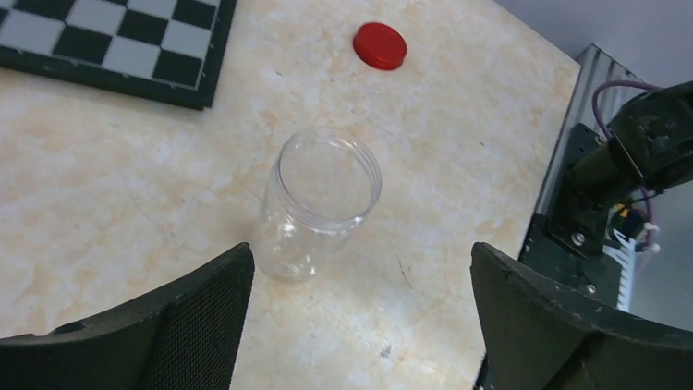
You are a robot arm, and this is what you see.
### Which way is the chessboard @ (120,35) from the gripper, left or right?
Should be left.

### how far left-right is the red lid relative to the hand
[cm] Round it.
Best guess: 2 cm right.

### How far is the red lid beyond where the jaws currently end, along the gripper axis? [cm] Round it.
The red lid is 35 cm ahead.

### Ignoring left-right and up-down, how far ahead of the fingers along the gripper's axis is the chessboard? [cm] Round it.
The chessboard: 24 cm.

